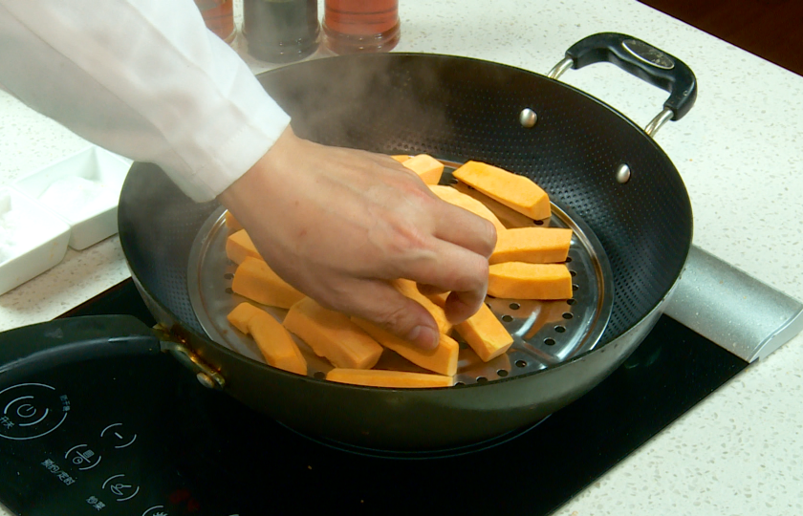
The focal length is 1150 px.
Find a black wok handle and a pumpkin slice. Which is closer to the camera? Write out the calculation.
Black wok handle: at (639, 67), depth ≈ 76.0 cm
Pumpkin slice: at (388, 378), depth ≈ 61.8 cm
Depths: 61.8 < 76.0
Closer: pumpkin slice
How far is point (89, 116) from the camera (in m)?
0.540
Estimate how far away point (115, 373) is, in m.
0.656
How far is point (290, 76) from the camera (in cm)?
76.2
